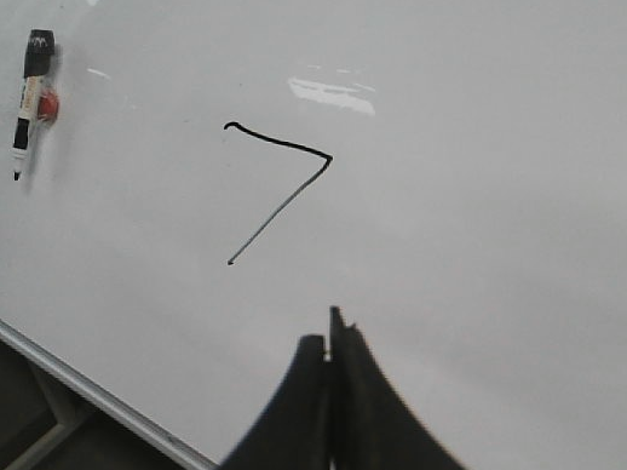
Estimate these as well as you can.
Ranking pixel (x=144, y=325) and pixel (x=527, y=64) by distance from the camera, which comes out farther?
pixel (x=144, y=325)
Which is nearer to us in this shot, pixel (x=245, y=367) or the marker?
pixel (x=245, y=367)
